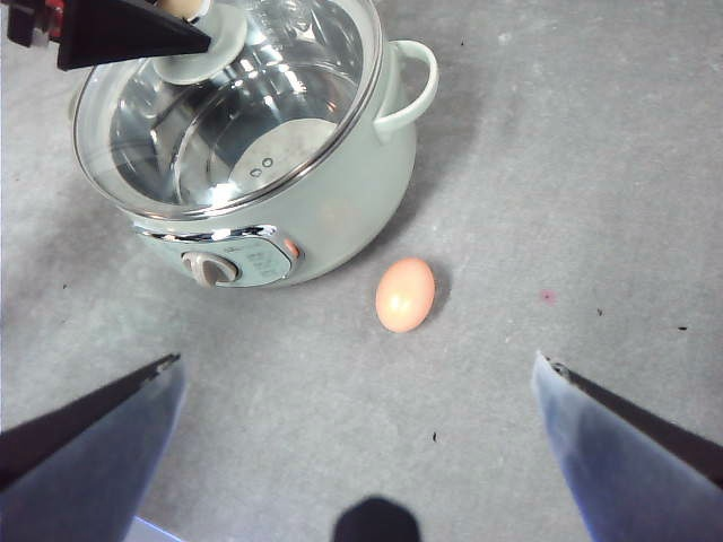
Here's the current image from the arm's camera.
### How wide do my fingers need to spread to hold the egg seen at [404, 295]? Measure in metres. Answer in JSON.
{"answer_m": 0.045}

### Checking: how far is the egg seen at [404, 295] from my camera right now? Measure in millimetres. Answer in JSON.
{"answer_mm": 370}

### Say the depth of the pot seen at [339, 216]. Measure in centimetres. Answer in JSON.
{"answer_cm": 36.1}

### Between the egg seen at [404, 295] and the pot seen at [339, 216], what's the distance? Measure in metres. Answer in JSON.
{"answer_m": 0.074}

